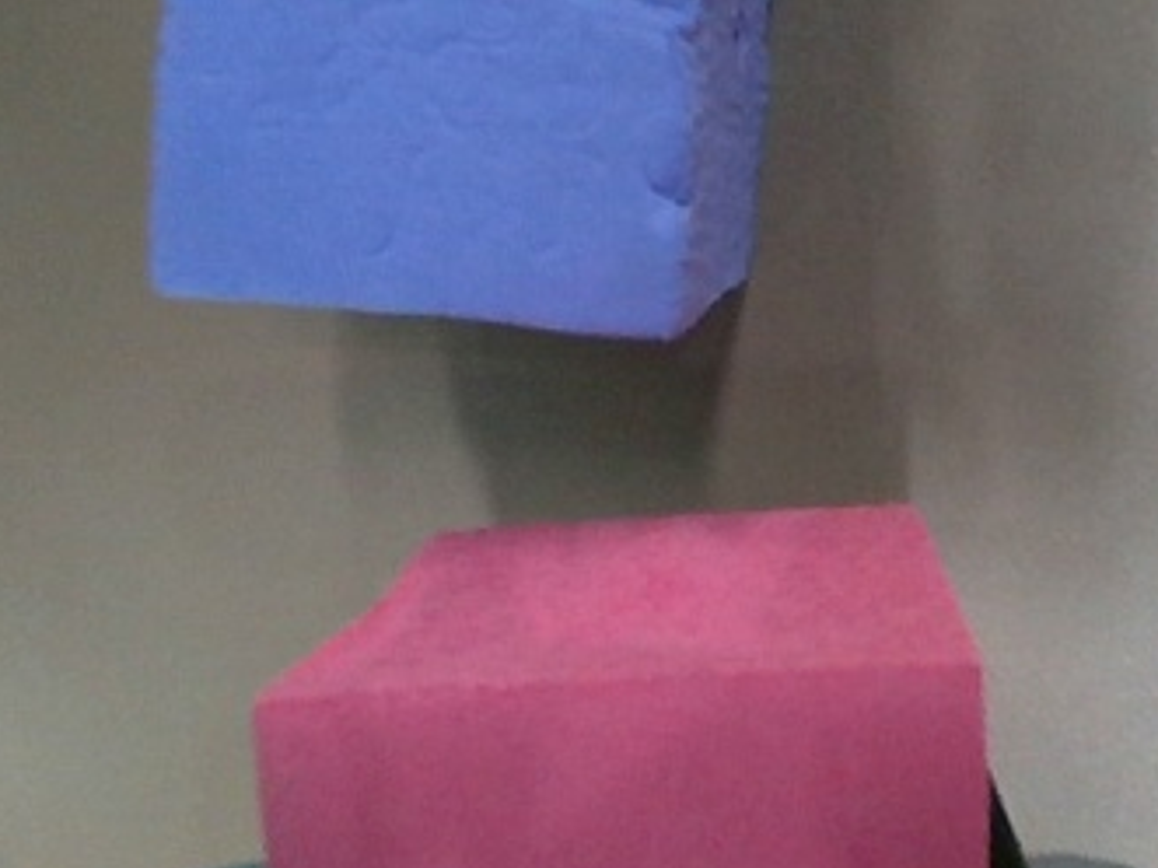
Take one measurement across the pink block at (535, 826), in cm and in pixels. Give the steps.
Physical span ≈ 6.5 cm
Endpoints: (268, 838), (985, 806)
Span in pixels = √((985 - 268)² + (838 - 806)²) = 718 px
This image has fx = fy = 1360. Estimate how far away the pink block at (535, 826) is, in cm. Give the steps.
Depth = focal length × physical span / span in pixels = 1360 × 6.5 / 718 = 12.3 cm
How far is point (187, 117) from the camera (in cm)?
15.0
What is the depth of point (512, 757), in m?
0.121
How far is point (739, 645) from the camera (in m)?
0.129
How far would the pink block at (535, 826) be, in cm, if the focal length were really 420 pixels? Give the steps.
Depth = focal length × physical span / span in pixels = 420 × 6.5 / 718 = 3.8 cm
